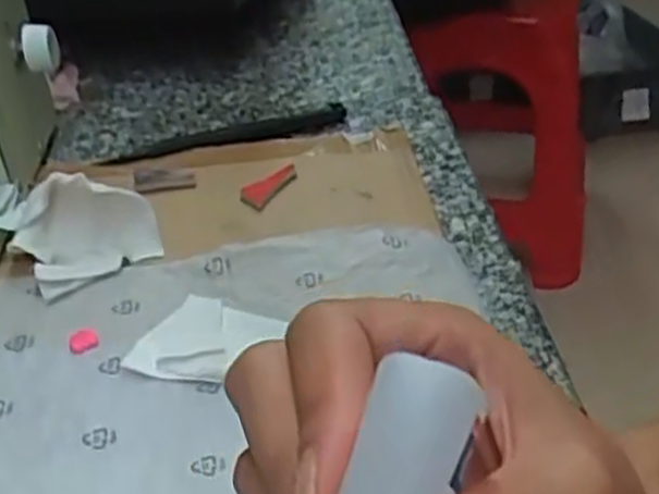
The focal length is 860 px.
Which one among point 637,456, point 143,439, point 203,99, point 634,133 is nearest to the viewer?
point 637,456

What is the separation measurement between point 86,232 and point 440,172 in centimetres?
20.0

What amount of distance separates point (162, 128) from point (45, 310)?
20.1 centimetres

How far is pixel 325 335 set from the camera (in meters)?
0.16

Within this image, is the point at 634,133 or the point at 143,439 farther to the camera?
the point at 634,133

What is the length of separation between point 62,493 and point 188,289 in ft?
0.37

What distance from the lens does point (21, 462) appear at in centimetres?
32.0

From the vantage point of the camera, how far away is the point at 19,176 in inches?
18.47

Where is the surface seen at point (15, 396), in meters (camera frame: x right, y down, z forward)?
(-0.124, 0.059, 0.347)

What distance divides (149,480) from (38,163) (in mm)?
264

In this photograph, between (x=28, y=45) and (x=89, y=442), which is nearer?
(x=89, y=442)

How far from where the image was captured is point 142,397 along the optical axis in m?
0.34

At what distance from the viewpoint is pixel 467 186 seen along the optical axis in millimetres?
481

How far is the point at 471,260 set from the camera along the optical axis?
42.5cm

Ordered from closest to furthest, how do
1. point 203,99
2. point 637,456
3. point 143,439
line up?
point 637,456, point 143,439, point 203,99

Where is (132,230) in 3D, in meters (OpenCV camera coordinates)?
(-0.095, -0.008, 0.421)

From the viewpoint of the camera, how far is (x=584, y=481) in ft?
0.55

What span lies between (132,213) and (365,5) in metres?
0.42

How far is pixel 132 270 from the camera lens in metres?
0.41

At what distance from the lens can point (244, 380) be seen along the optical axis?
17.7cm

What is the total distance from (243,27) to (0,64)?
24.0 cm

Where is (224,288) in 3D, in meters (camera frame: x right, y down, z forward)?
(-0.047, 0.019, 0.392)
